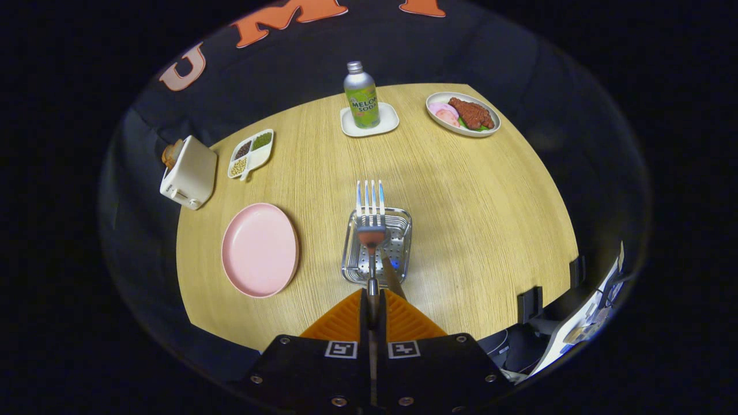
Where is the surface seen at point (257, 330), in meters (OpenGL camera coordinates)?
(-0.245, -0.278, -0.264)

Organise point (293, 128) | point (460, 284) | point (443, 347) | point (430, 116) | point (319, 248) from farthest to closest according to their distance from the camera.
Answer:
point (293, 128) > point (430, 116) > point (319, 248) > point (460, 284) > point (443, 347)

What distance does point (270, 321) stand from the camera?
0.273 metres

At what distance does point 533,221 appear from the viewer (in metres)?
0.266

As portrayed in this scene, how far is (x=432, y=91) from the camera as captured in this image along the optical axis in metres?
0.446

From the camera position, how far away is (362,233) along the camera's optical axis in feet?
0.526

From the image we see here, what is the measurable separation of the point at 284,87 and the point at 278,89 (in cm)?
2.5

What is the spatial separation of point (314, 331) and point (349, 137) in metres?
0.427

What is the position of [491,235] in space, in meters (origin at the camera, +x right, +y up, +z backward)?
(0.200, -0.040, -0.277)

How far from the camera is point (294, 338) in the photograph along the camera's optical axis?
0.215 ft

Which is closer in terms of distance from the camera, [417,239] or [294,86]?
[417,239]

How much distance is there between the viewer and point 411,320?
9.5 centimetres

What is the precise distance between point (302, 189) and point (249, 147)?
0.920ft

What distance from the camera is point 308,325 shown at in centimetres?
26.6

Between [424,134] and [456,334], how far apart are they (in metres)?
0.416

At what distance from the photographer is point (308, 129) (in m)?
0.442

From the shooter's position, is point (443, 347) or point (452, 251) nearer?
point (443, 347)

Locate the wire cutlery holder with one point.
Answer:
(403, 242)
